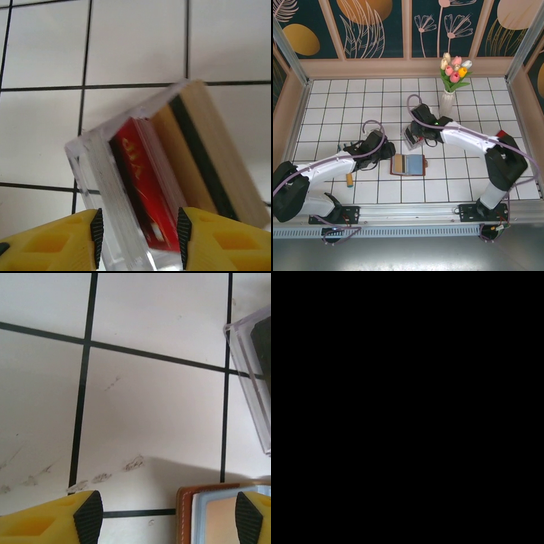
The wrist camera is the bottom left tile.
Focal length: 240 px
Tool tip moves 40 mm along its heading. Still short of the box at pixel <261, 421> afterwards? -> Yes
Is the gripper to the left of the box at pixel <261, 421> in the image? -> Yes
